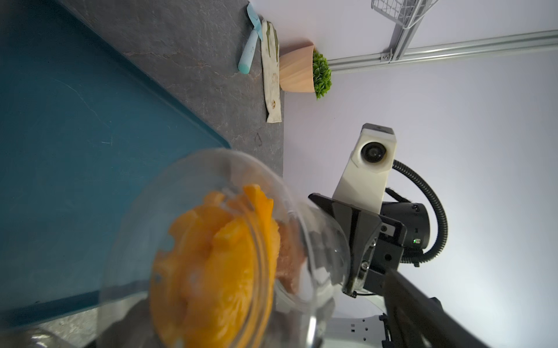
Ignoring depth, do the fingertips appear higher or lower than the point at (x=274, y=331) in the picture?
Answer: higher
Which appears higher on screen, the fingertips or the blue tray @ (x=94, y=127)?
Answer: the blue tray @ (x=94, y=127)
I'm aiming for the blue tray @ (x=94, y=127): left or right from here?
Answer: left
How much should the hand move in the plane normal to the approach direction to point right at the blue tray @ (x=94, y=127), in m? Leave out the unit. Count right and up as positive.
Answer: (-0.171, 0.041)
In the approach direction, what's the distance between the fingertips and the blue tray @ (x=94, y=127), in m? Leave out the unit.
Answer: 0.114
